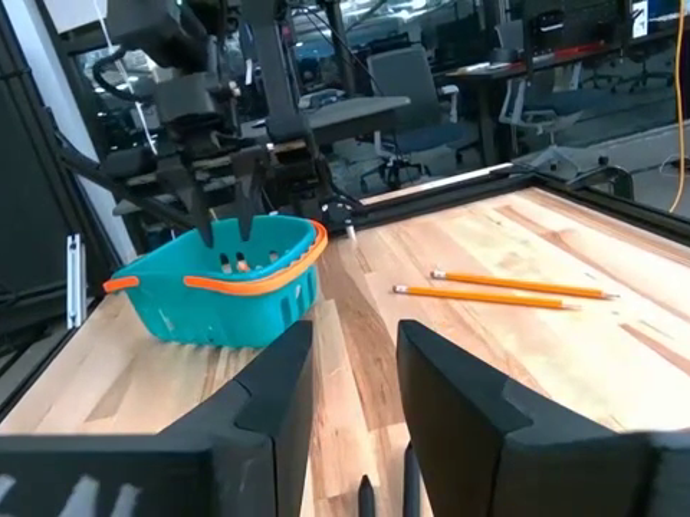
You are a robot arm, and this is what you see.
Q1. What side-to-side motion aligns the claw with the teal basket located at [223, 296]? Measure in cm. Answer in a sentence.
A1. It's 9.9 centimeters left.

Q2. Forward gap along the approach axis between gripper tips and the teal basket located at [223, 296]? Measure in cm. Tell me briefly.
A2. About 31.9 centimeters along the axis.

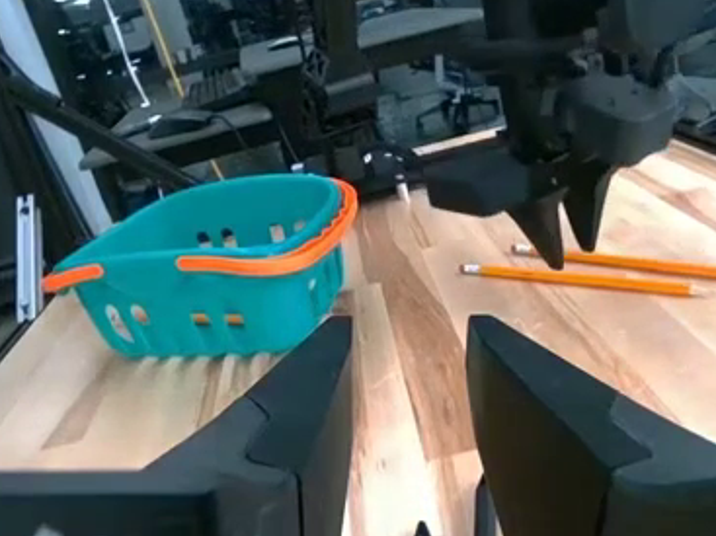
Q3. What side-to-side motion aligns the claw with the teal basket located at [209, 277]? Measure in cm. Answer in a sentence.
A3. It's 11.6 centimeters left.

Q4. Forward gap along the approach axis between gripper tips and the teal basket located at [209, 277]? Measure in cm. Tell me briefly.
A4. About 32.3 centimeters along the axis.

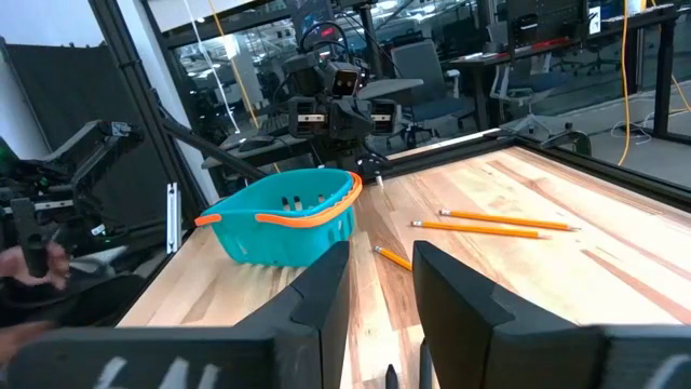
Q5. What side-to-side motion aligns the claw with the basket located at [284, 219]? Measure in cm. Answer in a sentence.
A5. It's 9.3 centimeters left.

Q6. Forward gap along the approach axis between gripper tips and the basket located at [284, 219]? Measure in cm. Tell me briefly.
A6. About 30.4 centimeters along the axis.

